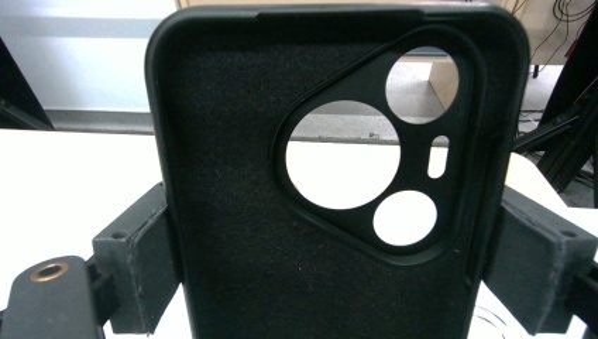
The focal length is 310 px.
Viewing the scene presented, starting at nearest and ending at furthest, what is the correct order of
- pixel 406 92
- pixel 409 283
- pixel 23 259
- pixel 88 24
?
1. pixel 409 283
2. pixel 23 259
3. pixel 88 24
4. pixel 406 92

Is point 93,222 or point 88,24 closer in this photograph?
point 93,222

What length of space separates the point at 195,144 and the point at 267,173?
0.018 metres

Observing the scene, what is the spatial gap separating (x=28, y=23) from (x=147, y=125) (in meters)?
0.571

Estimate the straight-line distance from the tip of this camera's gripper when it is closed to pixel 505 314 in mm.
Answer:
142

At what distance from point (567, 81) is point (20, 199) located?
4.134 feet

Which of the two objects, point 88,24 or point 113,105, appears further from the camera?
point 113,105

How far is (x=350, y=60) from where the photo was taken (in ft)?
0.214

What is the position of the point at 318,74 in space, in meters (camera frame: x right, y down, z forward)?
(0.004, -0.021, 0.066)

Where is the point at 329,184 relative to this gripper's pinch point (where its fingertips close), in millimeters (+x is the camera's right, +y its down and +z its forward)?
(18, 4, 154)

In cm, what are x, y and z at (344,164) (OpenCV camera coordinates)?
(4.5, -0.5, 29.4)

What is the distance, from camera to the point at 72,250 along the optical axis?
21.0 cm

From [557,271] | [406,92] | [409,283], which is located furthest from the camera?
[406,92]

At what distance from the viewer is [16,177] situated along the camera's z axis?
0.272 meters

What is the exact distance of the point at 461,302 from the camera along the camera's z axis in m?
0.084

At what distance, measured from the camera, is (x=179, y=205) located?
0.077m

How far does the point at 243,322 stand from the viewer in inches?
3.50

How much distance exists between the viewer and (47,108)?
4.874ft

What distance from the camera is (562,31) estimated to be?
106.1 cm

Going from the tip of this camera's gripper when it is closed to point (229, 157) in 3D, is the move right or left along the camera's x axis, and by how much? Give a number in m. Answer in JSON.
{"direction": "left", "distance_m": 0.025}

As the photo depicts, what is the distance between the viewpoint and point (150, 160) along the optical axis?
0.299m

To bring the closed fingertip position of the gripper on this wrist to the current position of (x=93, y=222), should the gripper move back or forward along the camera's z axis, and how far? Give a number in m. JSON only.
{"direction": "forward", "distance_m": 0.118}

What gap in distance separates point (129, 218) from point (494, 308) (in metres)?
0.194

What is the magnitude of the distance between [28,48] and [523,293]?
5.884ft

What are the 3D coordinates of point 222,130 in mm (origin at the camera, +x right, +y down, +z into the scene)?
(-17, -9, 71)

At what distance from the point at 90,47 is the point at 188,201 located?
1539mm

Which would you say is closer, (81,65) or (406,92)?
(81,65)
